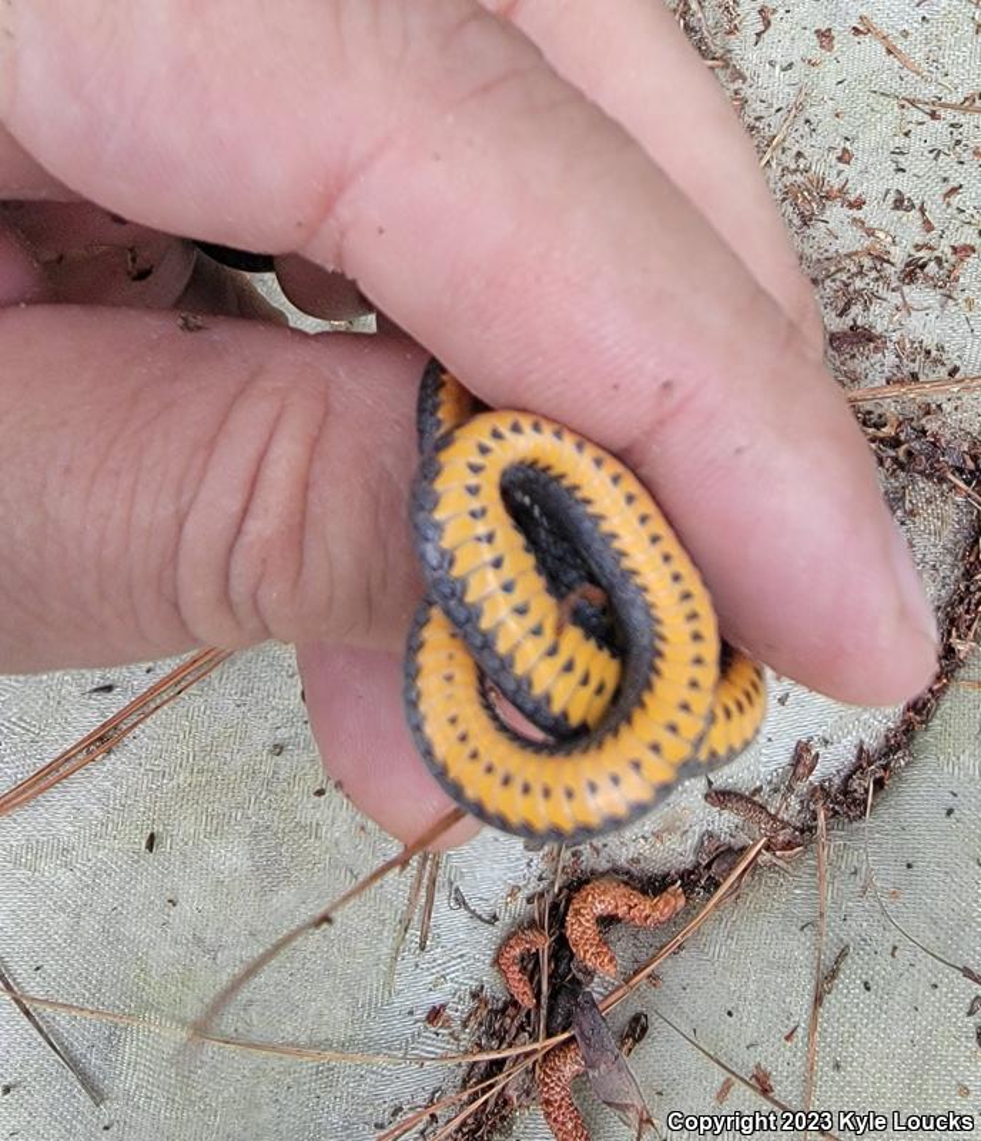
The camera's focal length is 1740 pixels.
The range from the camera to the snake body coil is 0.129 meters.
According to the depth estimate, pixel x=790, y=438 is 0.135 meters from the camera.
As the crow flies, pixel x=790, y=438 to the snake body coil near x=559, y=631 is 0.024 meters.
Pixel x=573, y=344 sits 0.132 meters from the camera.
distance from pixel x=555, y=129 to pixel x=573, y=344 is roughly 0.016 meters
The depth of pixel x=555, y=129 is 0.130 meters.
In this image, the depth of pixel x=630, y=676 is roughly 0.132 meters.
